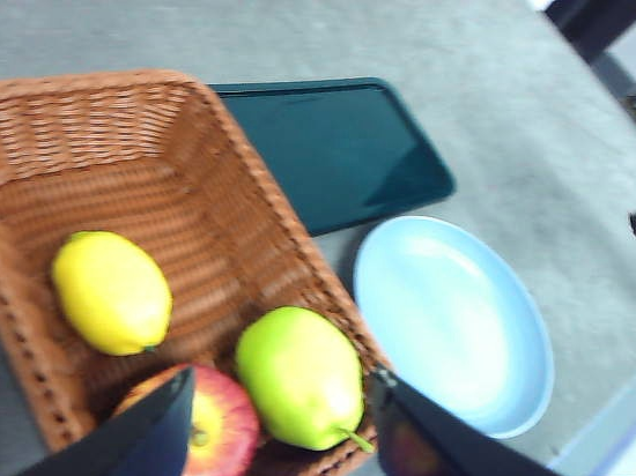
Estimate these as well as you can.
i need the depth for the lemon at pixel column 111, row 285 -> 27.9 centimetres
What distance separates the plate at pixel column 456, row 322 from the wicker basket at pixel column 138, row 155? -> 30.6 centimetres
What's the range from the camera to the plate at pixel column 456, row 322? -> 47.3 centimetres
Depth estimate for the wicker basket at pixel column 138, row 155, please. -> 39.6 centimetres
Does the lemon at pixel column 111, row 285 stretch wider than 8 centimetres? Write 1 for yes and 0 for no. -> 0
